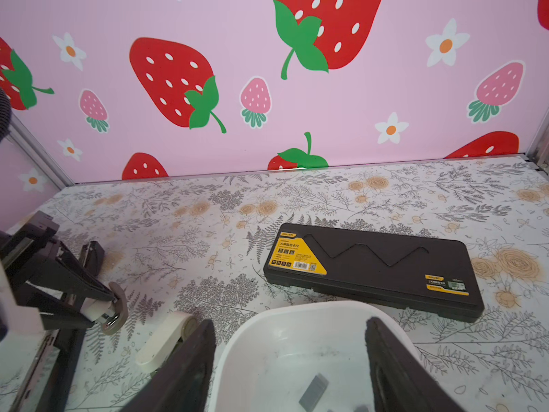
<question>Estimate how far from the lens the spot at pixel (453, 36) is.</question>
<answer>about 34.8 cm</answer>
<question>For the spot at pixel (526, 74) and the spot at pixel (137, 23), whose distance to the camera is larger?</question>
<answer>the spot at pixel (137, 23)</answer>
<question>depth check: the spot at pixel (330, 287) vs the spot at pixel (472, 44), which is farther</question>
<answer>the spot at pixel (472, 44)</answer>
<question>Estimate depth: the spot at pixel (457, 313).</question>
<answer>about 22.9 cm</answer>
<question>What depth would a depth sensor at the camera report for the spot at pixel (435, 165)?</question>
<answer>about 42.9 cm</answer>
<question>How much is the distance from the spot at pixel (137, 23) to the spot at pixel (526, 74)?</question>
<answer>about 69.9 cm</answer>
